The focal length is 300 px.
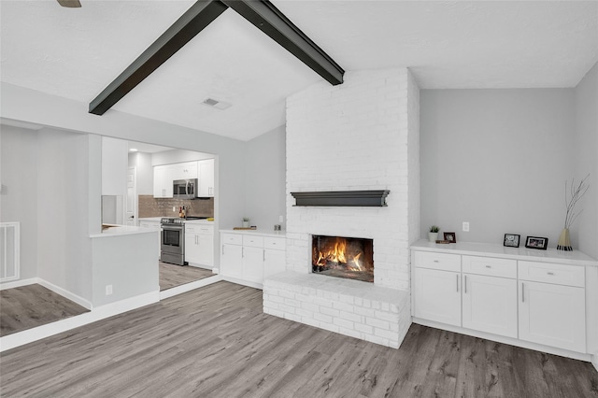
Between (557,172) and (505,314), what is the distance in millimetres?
1680

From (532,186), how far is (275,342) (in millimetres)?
3313

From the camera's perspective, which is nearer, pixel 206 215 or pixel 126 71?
pixel 126 71

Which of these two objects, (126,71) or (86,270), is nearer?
(126,71)

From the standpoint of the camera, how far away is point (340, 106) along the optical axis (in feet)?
12.1

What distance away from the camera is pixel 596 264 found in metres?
2.53

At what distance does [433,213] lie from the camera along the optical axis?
386cm

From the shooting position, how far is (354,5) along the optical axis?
227cm

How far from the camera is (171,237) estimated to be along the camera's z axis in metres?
6.22

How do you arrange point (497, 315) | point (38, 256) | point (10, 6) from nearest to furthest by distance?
point (10, 6)
point (497, 315)
point (38, 256)

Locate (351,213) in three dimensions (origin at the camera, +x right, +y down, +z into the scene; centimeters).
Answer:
(65, 18, 363)

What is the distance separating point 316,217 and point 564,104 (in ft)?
9.98

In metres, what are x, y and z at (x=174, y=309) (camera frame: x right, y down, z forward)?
(-1.63, 1.44, 3.85)

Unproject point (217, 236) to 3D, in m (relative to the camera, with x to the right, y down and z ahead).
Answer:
(-1.44, 0.67, 5.20)

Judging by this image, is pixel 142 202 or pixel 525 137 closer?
pixel 525 137

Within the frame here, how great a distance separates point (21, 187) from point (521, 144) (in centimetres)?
697

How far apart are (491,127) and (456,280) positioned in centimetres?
189

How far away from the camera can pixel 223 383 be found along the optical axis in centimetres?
232

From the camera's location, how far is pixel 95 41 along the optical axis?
2543 mm

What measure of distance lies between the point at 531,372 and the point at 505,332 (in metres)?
0.45

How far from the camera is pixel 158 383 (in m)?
2.33

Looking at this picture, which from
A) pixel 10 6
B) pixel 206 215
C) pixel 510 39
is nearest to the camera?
pixel 10 6

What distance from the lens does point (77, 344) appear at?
2947mm
